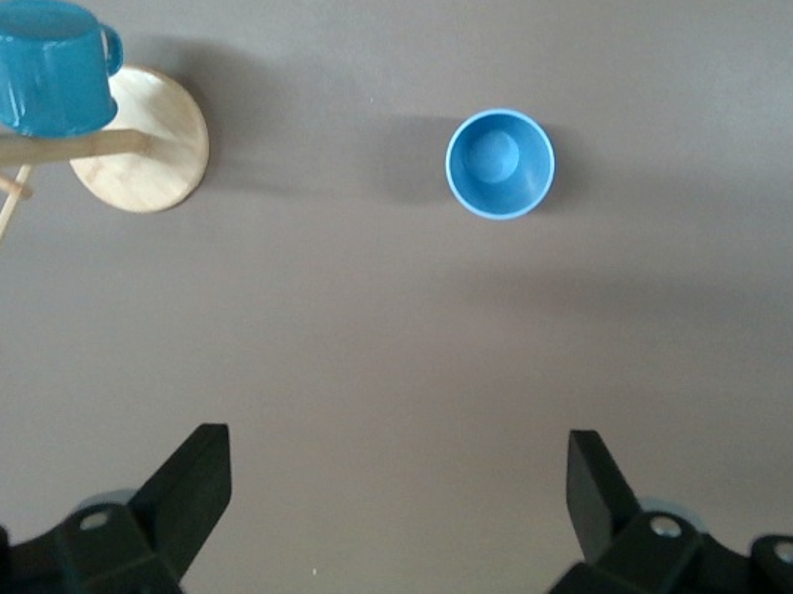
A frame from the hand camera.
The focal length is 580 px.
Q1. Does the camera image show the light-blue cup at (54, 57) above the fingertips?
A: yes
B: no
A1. A

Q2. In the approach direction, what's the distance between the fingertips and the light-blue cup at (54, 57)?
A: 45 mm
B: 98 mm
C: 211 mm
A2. C

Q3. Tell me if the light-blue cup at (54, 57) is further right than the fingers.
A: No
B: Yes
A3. A

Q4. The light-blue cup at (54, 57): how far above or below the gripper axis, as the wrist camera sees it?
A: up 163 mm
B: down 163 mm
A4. A

